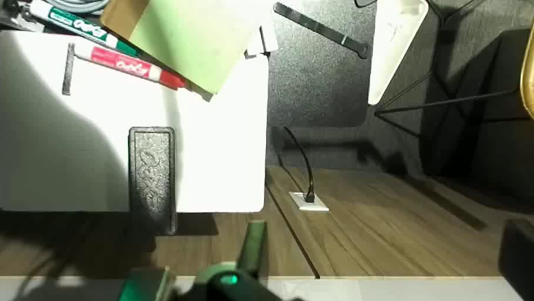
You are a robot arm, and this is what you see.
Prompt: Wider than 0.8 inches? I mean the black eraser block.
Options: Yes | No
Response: Yes

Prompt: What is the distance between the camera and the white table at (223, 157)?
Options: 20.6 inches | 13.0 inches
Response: 20.6 inches

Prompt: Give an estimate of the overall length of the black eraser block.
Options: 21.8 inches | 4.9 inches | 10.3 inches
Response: 4.9 inches

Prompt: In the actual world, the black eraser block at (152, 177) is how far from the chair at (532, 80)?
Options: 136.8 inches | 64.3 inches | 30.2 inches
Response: 30.2 inches

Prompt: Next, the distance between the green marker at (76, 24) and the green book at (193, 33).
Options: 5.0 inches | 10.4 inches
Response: 5.0 inches

